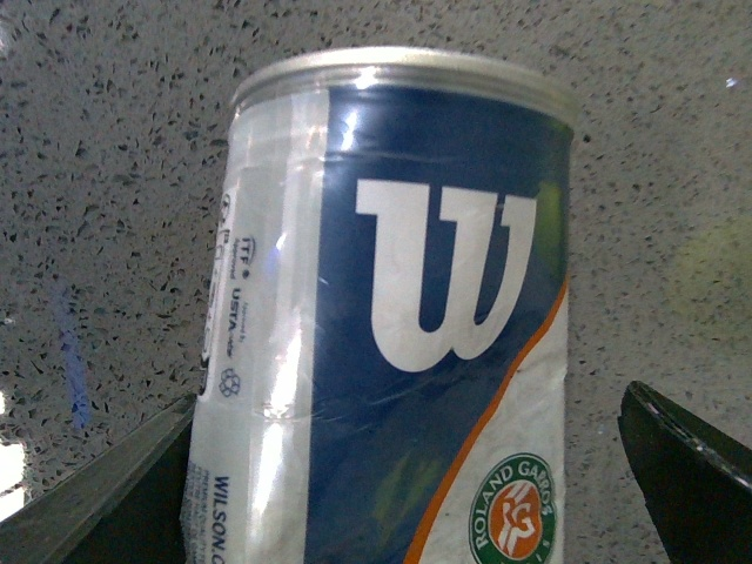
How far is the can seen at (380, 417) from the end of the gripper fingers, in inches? 1.3
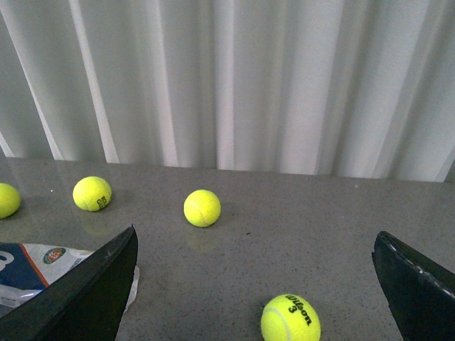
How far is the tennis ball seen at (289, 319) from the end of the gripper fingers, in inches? 10.1
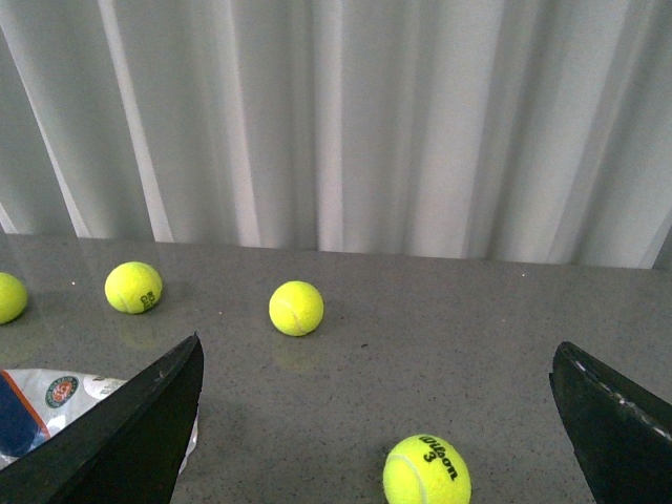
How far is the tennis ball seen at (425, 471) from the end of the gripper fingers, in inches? 10.1
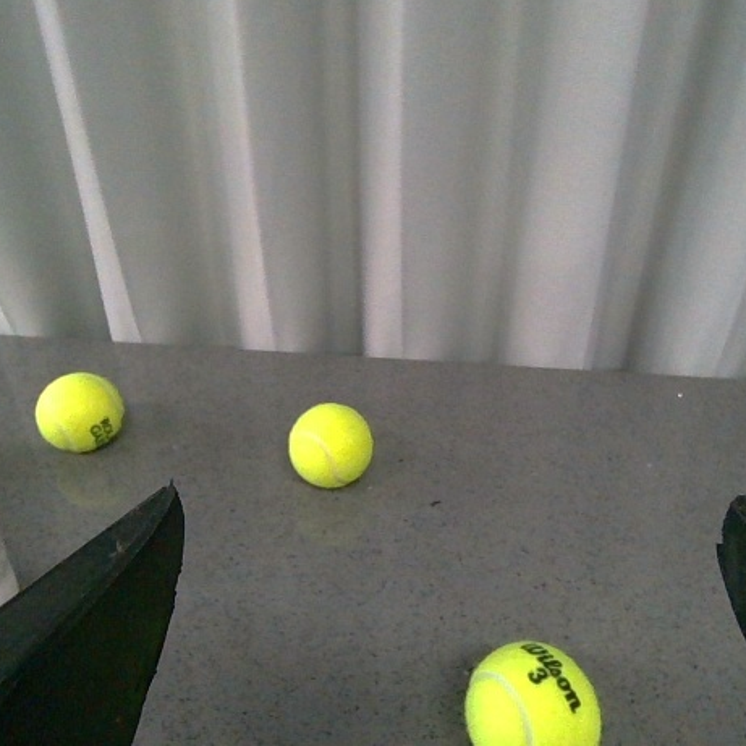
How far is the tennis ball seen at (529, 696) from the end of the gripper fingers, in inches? 10.1
